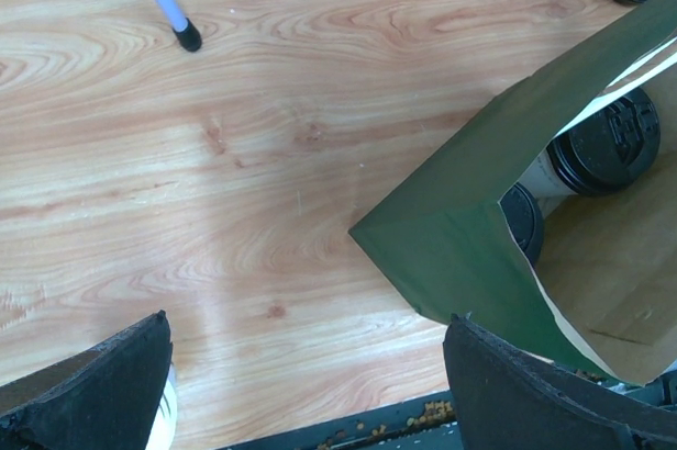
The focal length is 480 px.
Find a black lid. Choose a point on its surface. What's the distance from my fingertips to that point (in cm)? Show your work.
Where the fingertips would meet: pixel (307, 323), depth ≈ 14.9 cm
Black lid: pixel (606, 150), depth ≈ 34.0 cm
Ahead = object depth - fingertip depth = 34.0 - 14.9 = 19.1 cm
Right of the fingertips ≈ 21.4 cm
Down from the fingertips ≈ -10.2 cm
Distance = √(ahead² + right² + down²) = √(19.1² + 21.4² + (-10.2)²) = 30.4 cm
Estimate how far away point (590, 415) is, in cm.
7.6
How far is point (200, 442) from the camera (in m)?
0.443
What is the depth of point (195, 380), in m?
0.440
